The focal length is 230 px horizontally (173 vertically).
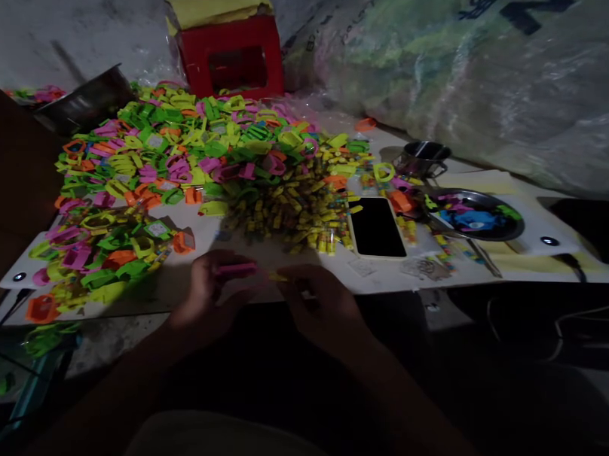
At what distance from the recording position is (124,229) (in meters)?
0.36

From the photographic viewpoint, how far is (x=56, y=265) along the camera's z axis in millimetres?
285

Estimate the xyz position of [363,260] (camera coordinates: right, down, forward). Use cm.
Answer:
(9.1, 7.1, 44.4)

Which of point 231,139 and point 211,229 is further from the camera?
point 231,139

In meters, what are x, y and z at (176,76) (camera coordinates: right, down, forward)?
(-0.426, -0.689, 0.668)

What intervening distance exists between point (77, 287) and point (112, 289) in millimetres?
82

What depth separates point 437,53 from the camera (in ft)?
1.59

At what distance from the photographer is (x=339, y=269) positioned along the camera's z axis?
0.43 m

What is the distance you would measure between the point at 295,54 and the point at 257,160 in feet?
1.66

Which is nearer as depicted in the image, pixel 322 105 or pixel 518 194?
pixel 518 194

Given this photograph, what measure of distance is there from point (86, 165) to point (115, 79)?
347mm

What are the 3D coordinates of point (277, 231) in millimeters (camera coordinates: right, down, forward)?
(-52, 9, 444)

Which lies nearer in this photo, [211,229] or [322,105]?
[211,229]

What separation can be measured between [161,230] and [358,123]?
0.65 m

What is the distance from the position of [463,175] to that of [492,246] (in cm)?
20.1

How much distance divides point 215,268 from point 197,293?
0.133 ft

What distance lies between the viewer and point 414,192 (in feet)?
1.78

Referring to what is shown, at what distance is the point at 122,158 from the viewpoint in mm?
480

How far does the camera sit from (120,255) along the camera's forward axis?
1.141ft

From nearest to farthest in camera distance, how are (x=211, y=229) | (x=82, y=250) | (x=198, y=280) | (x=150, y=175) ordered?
(x=198, y=280) < (x=82, y=250) < (x=211, y=229) < (x=150, y=175)

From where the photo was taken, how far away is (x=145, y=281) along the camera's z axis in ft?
1.08

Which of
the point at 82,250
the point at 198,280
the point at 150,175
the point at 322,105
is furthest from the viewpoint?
the point at 322,105

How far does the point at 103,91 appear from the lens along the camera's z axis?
0.50 m
